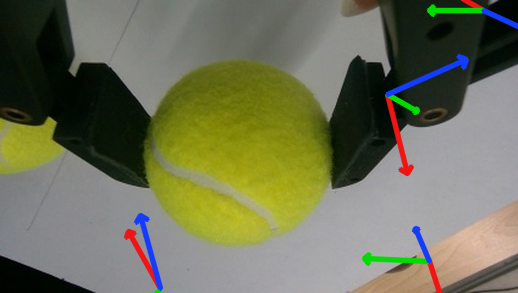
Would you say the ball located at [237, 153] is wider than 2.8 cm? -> yes
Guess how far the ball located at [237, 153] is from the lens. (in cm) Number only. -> 6.3
